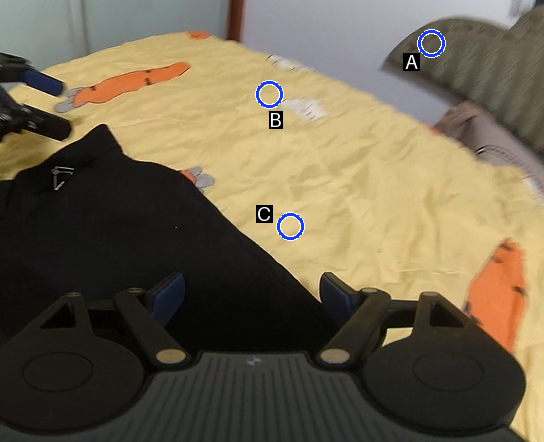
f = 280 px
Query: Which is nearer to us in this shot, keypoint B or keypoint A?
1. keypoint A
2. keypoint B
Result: 2. keypoint B
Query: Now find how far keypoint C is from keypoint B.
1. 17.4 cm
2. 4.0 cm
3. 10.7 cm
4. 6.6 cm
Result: 1. 17.4 cm
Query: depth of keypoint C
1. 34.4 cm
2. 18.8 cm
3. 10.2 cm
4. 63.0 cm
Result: 2. 18.8 cm
